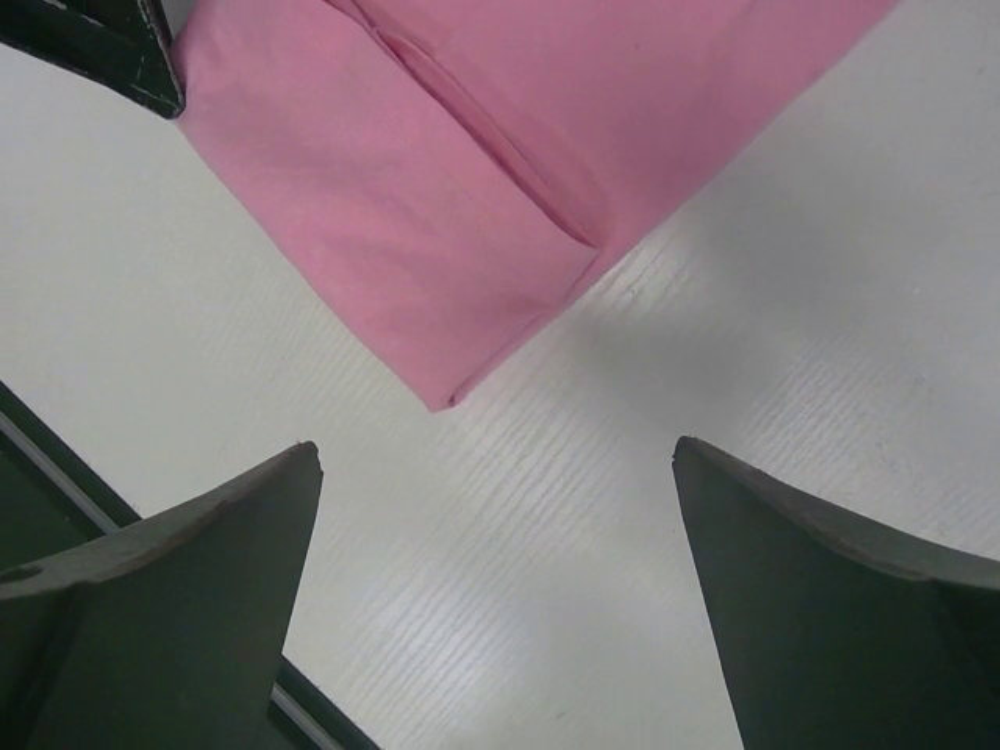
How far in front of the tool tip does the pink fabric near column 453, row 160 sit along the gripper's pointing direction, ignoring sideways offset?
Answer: To be level with the pink fabric near column 453, row 160, the gripper must still advance 5.6in.
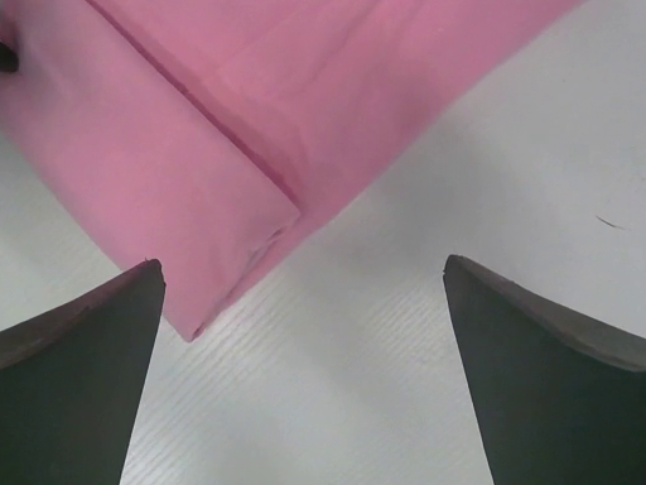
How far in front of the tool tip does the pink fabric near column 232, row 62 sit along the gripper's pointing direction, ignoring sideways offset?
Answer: To be level with the pink fabric near column 232, row 62, the gripper must still advance 6.0in.
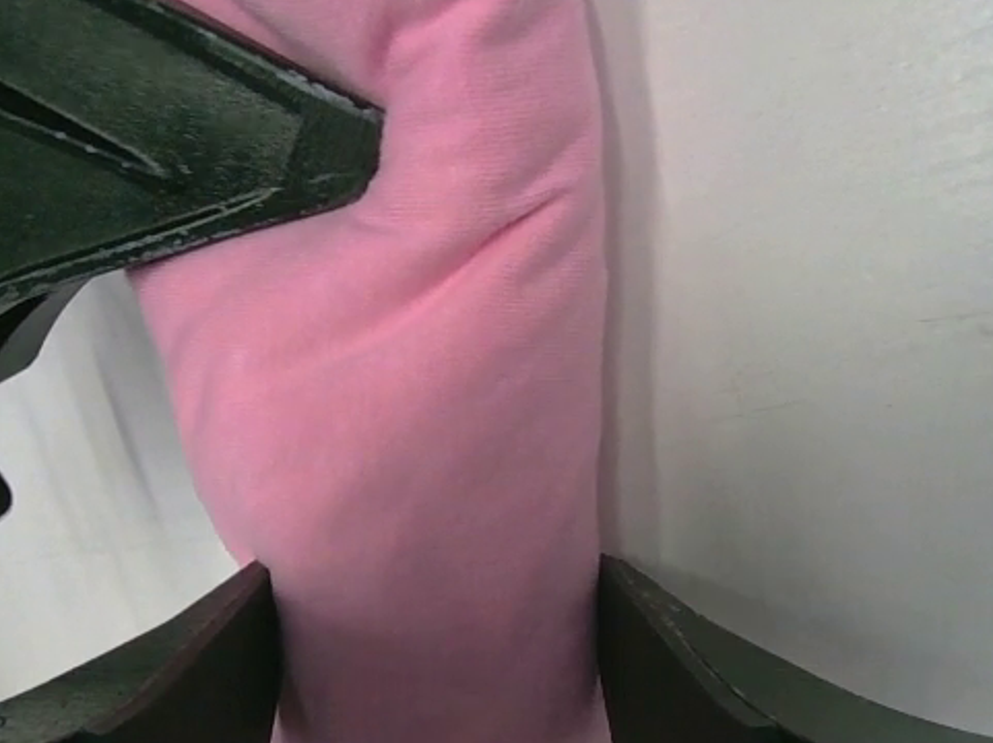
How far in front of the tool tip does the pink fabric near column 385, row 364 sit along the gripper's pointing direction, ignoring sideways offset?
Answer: To be level with the pink fabric near column 385, row 364, the gripper must still advance 0.3in.
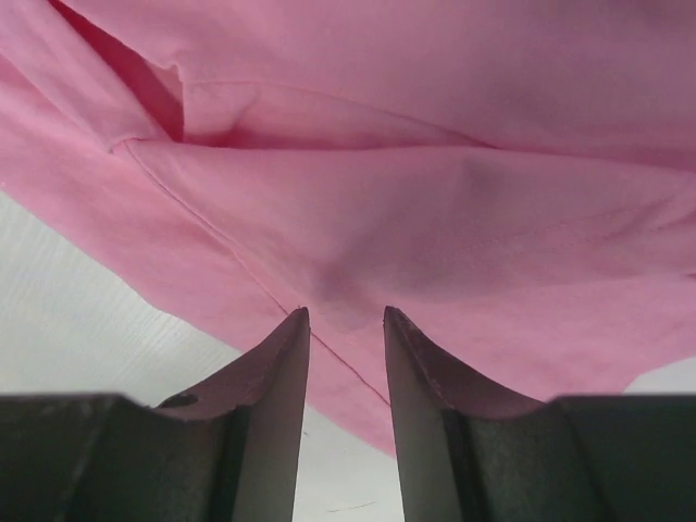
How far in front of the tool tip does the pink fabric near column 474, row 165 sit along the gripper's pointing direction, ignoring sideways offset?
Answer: To be level with the pink fabric near column 474, row 165, the gripper must still advance 1.1in.
